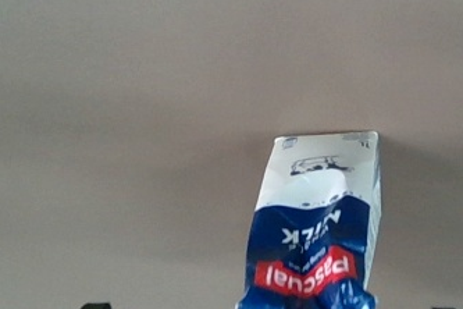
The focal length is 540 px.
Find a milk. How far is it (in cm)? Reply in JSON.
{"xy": [317, 302], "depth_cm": 22.5}
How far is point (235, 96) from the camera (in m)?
0.386
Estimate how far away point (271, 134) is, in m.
0.395
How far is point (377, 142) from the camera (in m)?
0.373
